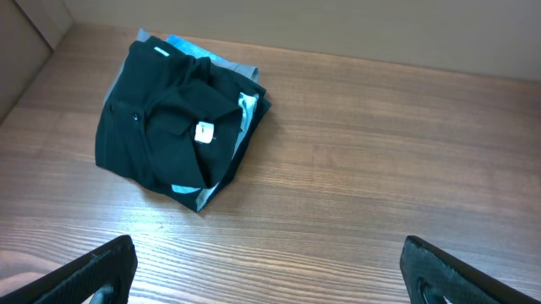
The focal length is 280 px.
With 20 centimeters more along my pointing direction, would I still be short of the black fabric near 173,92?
yep
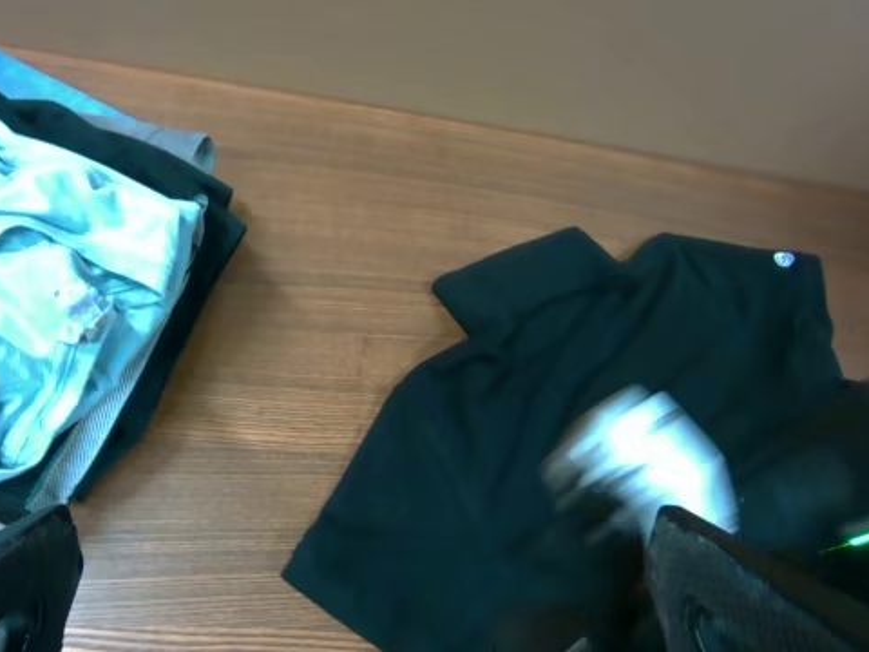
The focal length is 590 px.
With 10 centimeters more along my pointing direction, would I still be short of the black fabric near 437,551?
yep
